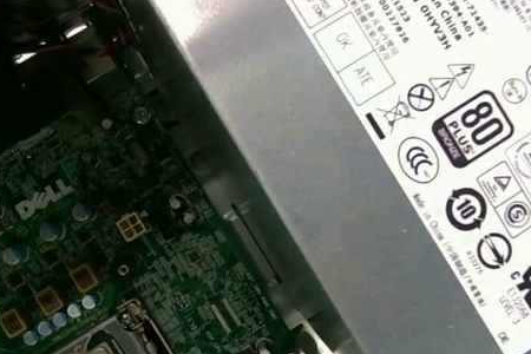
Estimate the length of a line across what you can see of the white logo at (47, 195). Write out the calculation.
Physical size ≈ 2.5 cm
Opposite edges: (18, 214), (65, 185)
Size in pixels = √((65 - 18)² + (214 - 185)²) = 55 px
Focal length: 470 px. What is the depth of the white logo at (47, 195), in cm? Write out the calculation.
Depth = focal length × physical size / size in pixels = 470 × 2.5 / 55 = 21.4 cm
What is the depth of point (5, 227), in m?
0.210
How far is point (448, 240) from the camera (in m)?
0.075
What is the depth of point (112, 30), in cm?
18.1
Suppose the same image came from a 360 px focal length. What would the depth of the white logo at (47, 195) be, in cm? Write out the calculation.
Depth = focal length × physical size / size in pixels = 360 × 2.5 / 55 = 16.4 cm
